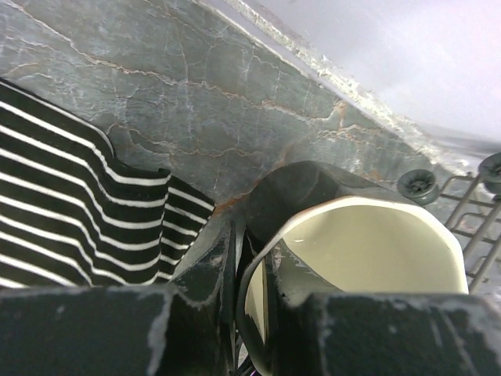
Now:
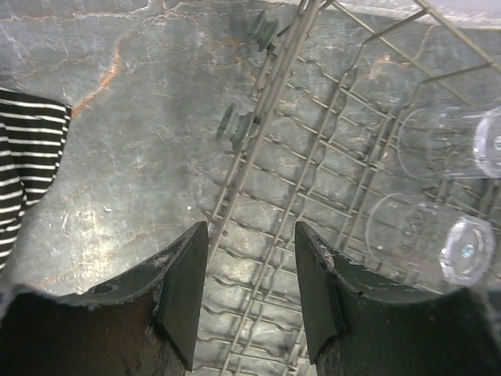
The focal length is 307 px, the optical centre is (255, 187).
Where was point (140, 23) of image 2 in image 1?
[315, 133]
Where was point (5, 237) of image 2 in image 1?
out of view
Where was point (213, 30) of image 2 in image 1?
[366, 161]
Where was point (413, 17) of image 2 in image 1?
out of view
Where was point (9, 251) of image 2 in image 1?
out of view
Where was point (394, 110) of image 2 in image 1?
hidden
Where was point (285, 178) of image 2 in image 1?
hidden
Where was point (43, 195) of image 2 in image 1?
hidden
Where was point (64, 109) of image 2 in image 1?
[211, 208]
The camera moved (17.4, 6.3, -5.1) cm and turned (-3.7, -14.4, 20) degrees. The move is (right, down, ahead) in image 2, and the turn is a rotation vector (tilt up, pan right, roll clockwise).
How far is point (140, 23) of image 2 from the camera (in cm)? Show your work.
In image 1: (315, 133)
Lens distortion: small
With the camera's turn undone = (315, 133) rotated by (3.7, 14.4, -20) degrees = (372, 74)
Disparity in x = 372 − 140 = 232 px
Pixels from centre = 372 − 255 = 117 px
Depth = (focal length × move right − pixels from centre × move ahead) / disparity = (307 × 17.4 − 117 × (-5.1)) / 232 = (5341.8 − (-596.7)) / 232 = 5938.5 / 232 = 25.6 cm
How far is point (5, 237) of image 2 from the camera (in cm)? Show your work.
In image 1: out of view, so can't triangulate
Estimated depth ≈ 21.0 cm
